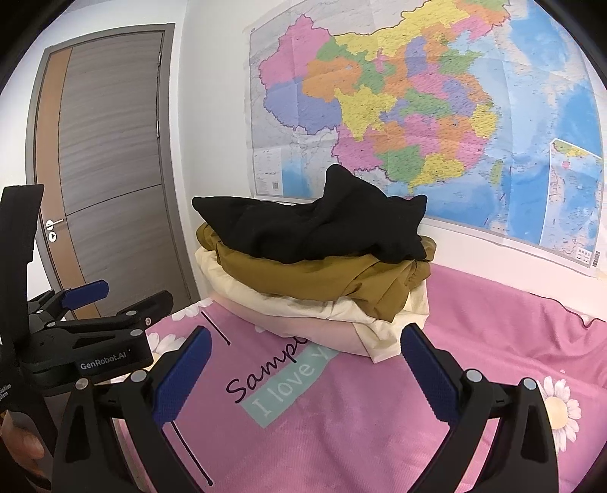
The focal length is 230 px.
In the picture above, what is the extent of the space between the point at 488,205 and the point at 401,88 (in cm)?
26.3

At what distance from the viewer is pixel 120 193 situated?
0.882m

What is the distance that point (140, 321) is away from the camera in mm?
120

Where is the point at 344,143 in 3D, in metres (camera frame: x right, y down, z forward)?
(0.088, -0.255, 0.457)

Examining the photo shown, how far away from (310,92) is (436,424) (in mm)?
664

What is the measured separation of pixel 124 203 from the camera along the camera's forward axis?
0.900 metres

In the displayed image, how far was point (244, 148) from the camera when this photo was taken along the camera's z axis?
0.687m

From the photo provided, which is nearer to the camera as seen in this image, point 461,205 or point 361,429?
point 361,429

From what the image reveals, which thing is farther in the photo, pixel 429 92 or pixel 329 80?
pixel 329 80

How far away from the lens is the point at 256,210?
362 millimetres

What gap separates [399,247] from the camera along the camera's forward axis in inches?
10.47

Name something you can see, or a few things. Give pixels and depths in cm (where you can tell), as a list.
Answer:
- closed grey door (114, 132)
- large map (417, 114): 32.6 cm
- rumpled black garment (315, 231): 28.9 cm
- pink flowered bed sheet (379, 425): 21.9 cm

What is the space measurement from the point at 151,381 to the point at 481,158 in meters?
0.464

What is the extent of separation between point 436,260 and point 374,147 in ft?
0.850

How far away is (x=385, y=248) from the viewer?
0.264 metres

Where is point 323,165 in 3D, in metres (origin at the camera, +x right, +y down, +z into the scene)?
(0.046, -0.226, 0.517)

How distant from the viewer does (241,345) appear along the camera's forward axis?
0.354 metres

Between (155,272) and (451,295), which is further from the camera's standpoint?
(155,272)
